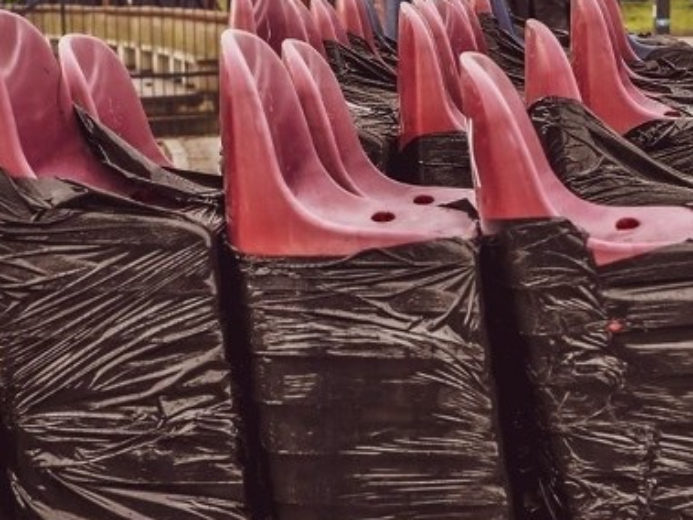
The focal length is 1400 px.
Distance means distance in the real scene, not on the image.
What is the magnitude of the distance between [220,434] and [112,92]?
2.77ft

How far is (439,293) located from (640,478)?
0.45 meters

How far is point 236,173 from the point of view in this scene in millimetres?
2260

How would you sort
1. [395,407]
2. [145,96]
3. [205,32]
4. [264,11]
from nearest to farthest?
[395,407] < [264,11] < [145,96] < [205,32]

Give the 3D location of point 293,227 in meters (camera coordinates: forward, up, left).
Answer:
(2.25, 0.05, 0.09)

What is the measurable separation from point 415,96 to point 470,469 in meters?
1.28

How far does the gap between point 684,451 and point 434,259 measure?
20.4 inches

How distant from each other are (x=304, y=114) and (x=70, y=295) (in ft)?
2.17

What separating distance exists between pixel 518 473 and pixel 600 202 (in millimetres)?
671

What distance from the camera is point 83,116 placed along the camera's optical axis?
100 inches

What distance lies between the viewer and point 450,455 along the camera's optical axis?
7.24 ft

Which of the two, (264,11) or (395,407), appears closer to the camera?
(395,407)

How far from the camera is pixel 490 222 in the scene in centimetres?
229

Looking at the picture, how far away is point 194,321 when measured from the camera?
2.29 meters

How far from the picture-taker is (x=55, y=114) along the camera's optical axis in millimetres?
2541

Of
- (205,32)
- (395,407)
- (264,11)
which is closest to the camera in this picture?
(395,407)

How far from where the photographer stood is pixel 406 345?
7.19ft

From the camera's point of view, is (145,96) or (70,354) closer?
(70,354)

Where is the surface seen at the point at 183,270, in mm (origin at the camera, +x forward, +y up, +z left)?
(2283, -16, 266)

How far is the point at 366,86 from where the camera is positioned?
473 cm

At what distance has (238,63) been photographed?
2.32 meters

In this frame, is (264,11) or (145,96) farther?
(145,96)

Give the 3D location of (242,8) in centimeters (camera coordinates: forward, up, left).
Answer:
(405, 73, 30)
